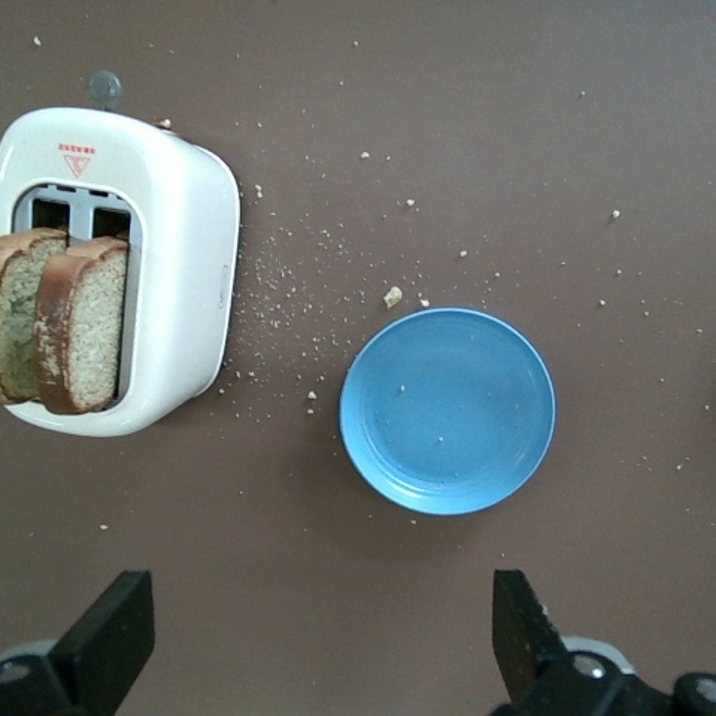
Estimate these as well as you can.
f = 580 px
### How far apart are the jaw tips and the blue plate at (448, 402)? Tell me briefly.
Something like 39.8 centimetres.

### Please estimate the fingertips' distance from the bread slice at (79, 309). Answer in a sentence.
It's 24.6 centimetres.

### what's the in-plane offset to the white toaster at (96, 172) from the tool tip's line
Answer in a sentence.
Slide 16.1 centimetres to the left and 16.7 centimetres up.

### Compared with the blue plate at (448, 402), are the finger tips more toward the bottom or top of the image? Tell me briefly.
The finger tips are closer to the bottom edge than the blue plate at (448, 402).

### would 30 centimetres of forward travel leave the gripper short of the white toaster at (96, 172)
No

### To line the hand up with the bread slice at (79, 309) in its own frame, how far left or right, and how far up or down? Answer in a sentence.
Aligning the claw with the bread slice at (79, 309) in the gripper frame takes 15.3 centimetres to the left and 7.9 centimetres up.

